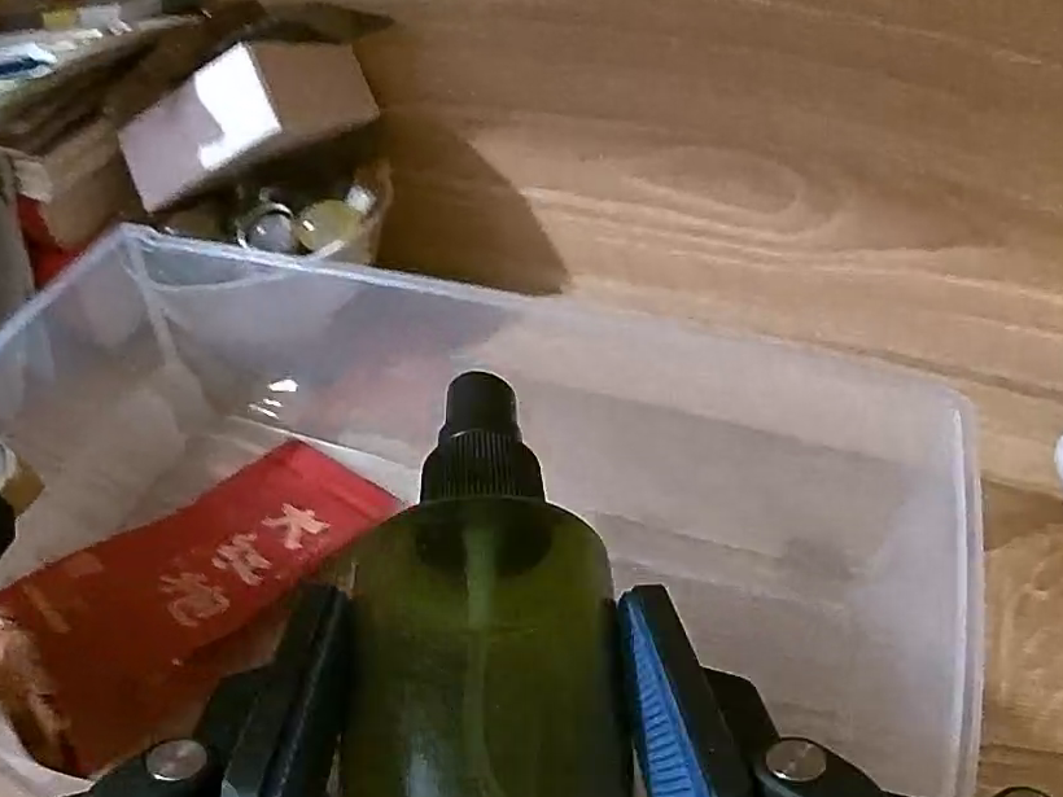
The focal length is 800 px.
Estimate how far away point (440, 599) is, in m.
0.10
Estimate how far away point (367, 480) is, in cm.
25.7
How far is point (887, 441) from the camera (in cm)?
18.0
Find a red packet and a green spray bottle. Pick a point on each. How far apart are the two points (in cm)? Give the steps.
Red packet: pixel (105, 653), depth: about 18.4 cm
Green spray bottle: pixel (488, 760), depth: about 8.8 cm
Gap in the image plane: about 9.9 cm
Depth gap = 18.4 - 8.8 = 9.6 cm
Distance = sqrt(gap in the image plane^2 + depth gap^2) = sqrt(9.9^2 + 9.6^2) = 13.8 cm
